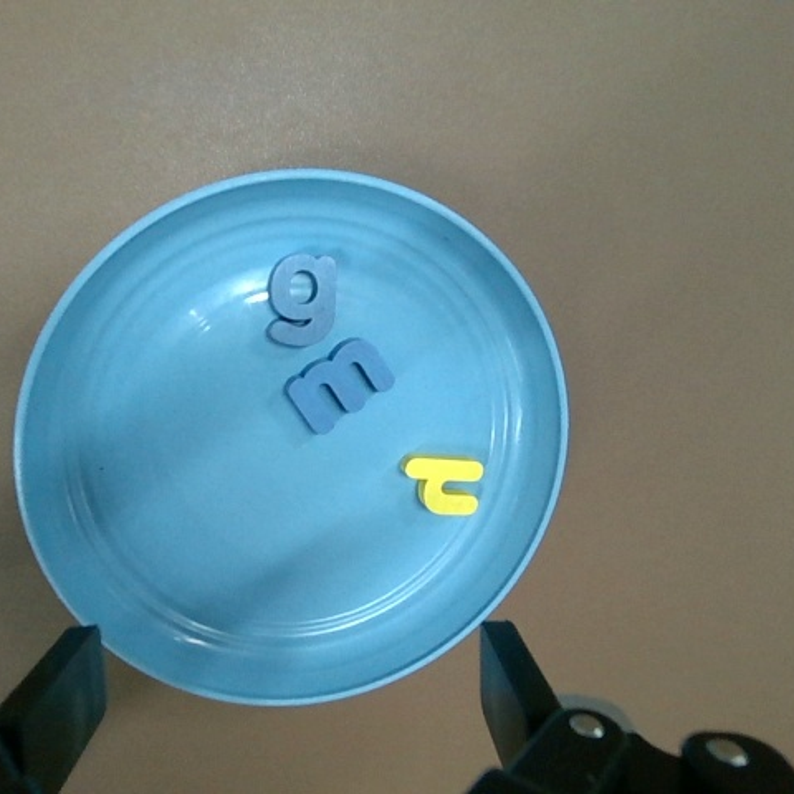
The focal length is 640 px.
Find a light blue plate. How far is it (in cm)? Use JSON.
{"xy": [103, 495], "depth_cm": 22.9}
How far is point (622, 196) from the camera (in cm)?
25.2
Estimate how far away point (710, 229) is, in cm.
26.3
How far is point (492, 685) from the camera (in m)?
0.14
